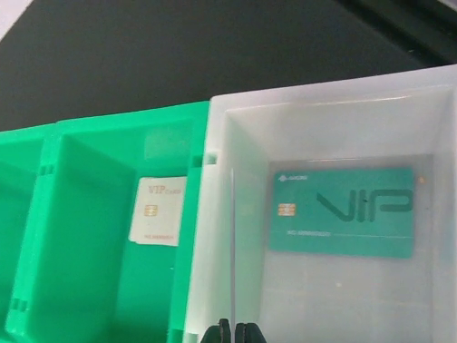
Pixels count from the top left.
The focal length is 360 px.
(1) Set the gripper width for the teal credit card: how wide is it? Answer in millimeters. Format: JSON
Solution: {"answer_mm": 53}
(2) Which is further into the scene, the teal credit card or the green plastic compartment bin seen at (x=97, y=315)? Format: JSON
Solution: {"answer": "green plastic compartment bin"}
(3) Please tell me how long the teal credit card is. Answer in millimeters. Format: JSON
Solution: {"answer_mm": 84}
